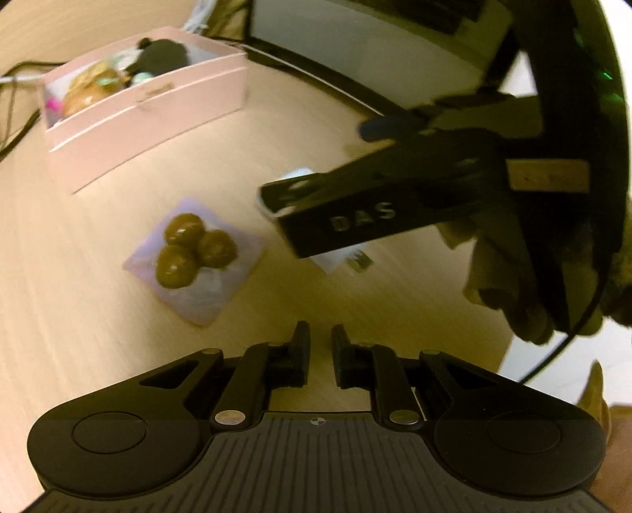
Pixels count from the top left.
Operator: Do you think pixel (189, 291) or pixel (168, 475) is closer to the camera? Answer in a sentence.
Robot: Between pixel (189, 291) and pixel (168, 475), the one closer to the camera is pixel (168, 475).
Operator: Please report how much more distance separates the camera from pixel (245, 68) than from pixel (319, 290). Give it in centimeters. Answer in a sentence.
Robot: Seen from the camera, pixel (245, 68) lies further off than pixel (319, 290) by about 5.1 centimeters.
Operator: Give me the range from the camera to pixel (79, 225). Give it in centimeters. Answer in a sentence.
Robot: From the viewpoint of this photo, pixel (79, 225) is 17.5 centimeters away.
Operator: Could you estimate how far pixel (171, 332) is from the camera? Give it in centimeters. Answer in a sentence.
Robot: Measured from the camera, pixel (171, 332) is 15.5 centimeters away.
